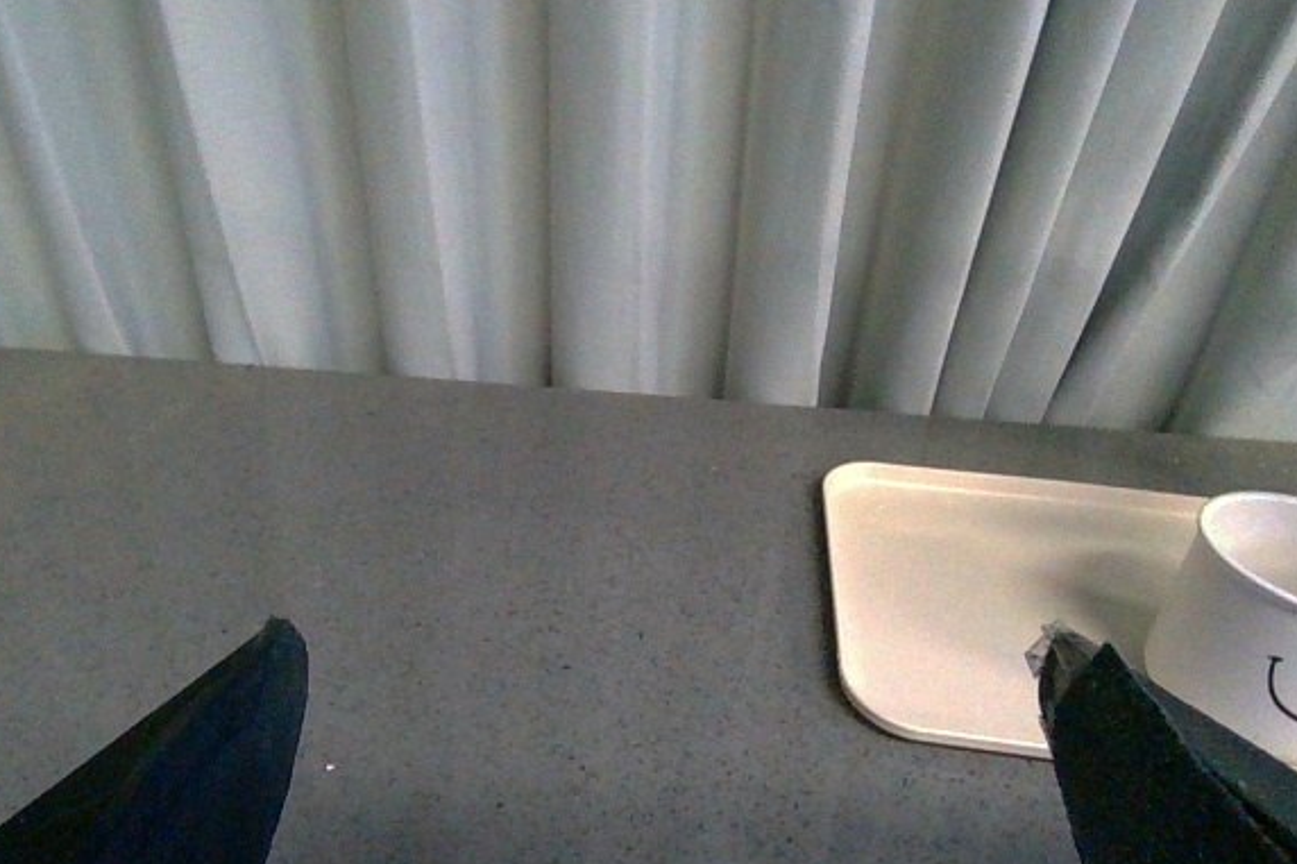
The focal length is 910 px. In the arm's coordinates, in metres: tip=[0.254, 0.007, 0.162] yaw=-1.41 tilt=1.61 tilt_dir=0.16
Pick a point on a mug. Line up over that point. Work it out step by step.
Mug: pixel (1227, 645)
Spot straight below the gripper: below the image
Gap right in the image ≈ 0.248 m
Gap up in the image ≈ 0.196 m
Image right, in the arm's axes = (cos(yaw), sin(yaw)) = (cos(-1.41), sin(-1.41)) = (0.160, -0.987)
Image up, in the arm's axes = (-sin(yaw), cos(yaw)) = (0.987, 0.160)
Move = gap right × image right + gap up × image up = 0.248 × (0.160, -0.987) + 0.196 × (0.987, 0.160) = (0.233, -0.213) m
New position = tip + move = (0.254, 0.007) + (0.233, -0.213) = (0.487, -0.206) m
Distance to move = √(0.233² + (-0.213)²) = 0.316 m
Lined up already (within 0.02 m)? 0.316 ≥ 0.02, so no
